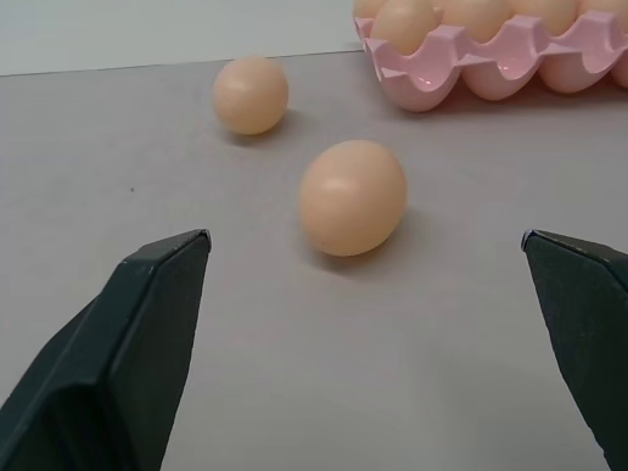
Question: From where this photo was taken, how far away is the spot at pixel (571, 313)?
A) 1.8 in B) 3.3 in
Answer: B

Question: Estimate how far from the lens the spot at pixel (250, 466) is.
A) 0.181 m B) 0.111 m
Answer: B

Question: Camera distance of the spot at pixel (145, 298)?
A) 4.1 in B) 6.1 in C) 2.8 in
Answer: C

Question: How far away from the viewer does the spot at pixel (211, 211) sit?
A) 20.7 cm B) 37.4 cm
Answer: A

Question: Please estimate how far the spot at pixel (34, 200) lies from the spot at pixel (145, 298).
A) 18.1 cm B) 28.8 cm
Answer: A

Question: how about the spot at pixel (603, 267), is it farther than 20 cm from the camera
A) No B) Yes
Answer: A

